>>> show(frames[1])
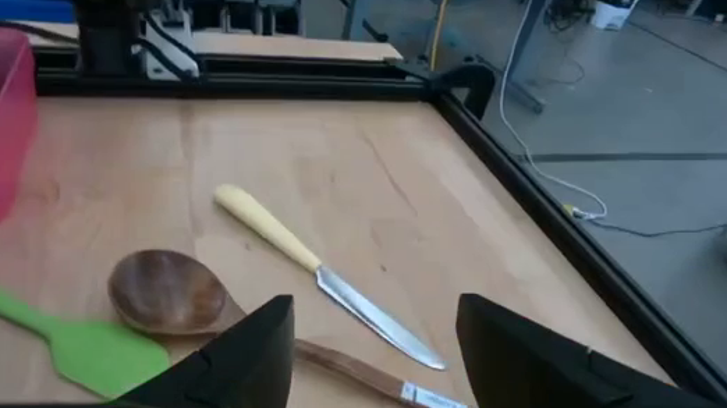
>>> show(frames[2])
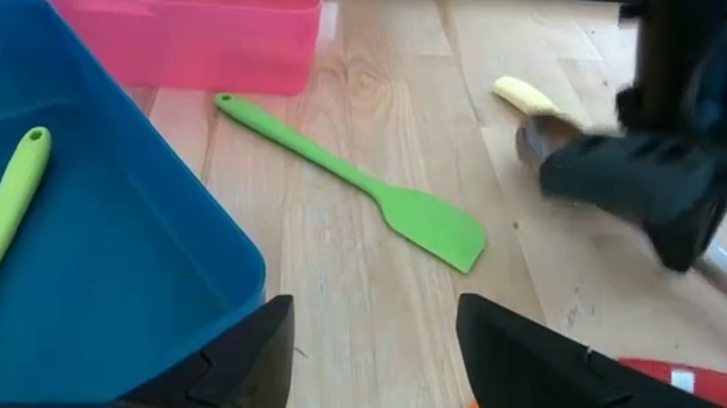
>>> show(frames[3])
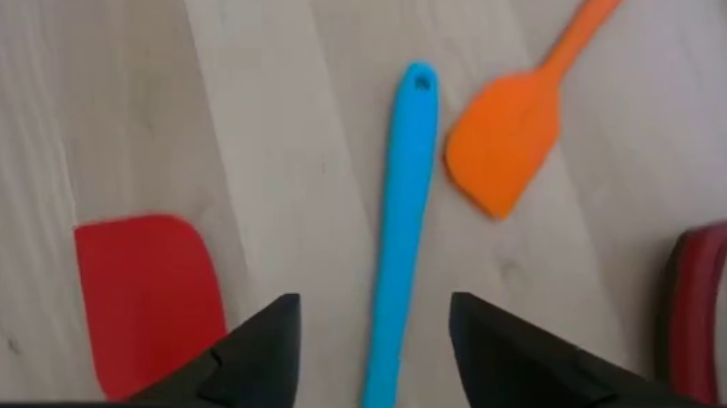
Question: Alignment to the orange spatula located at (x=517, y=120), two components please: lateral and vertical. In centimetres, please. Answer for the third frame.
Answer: right by 6.6; up by 3.5

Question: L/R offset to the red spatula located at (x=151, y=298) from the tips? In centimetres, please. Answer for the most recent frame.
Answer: left by 6.5

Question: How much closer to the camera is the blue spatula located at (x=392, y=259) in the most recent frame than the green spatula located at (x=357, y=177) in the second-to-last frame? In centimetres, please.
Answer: 12.4

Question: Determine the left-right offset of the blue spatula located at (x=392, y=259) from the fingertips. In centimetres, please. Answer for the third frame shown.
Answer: right by 1.1

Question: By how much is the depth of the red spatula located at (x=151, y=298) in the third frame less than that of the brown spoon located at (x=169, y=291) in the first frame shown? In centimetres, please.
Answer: 13.3

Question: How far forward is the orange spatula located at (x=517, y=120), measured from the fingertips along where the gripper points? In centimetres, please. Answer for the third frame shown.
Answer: 9.5

